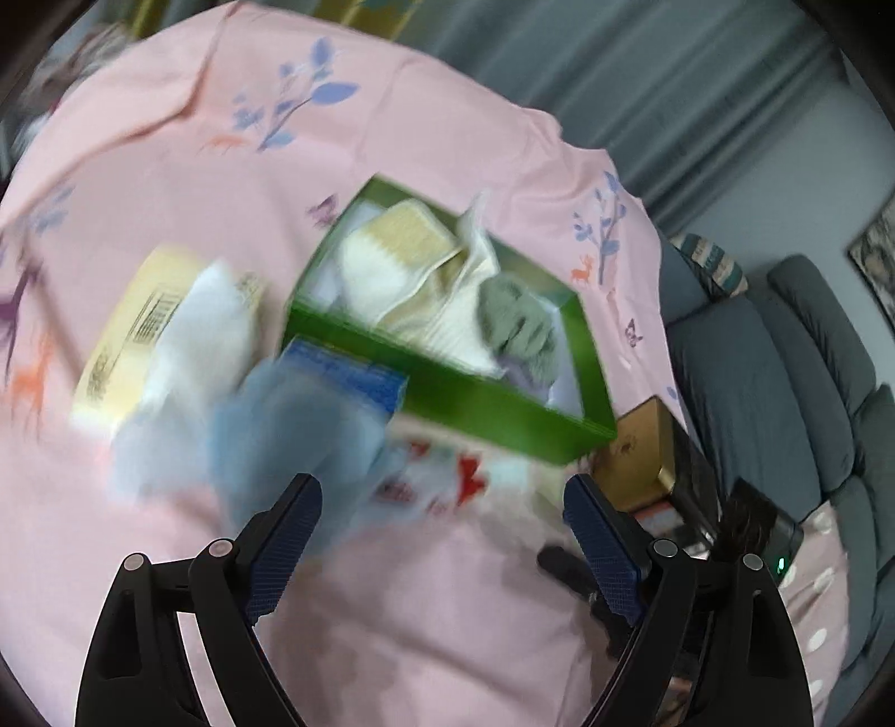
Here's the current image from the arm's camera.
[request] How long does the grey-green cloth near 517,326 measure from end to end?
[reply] roughly 3.5 inches
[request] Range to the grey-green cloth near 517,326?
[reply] roughly 10.2 inches
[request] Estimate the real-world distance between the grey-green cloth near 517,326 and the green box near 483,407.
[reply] roughly 2.8 inches
